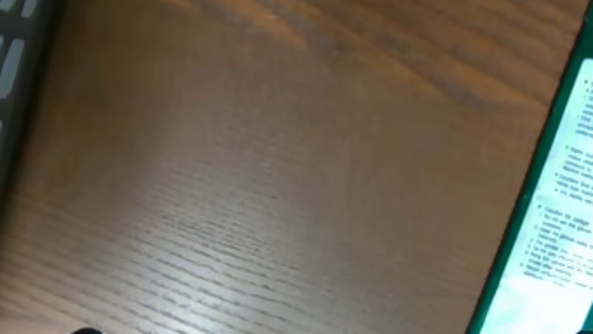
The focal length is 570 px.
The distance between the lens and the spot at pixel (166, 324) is 309 millimetres.
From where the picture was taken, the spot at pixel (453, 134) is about 294 millimetres away.
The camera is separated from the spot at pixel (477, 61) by 290 millimetres.
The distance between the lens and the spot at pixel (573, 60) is 285 millimetres.
